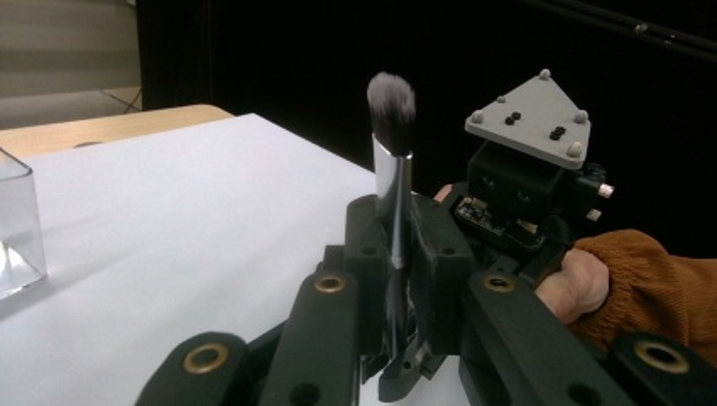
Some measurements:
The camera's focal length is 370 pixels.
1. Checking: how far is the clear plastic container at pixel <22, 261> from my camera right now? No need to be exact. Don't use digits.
twenty-three centimetres
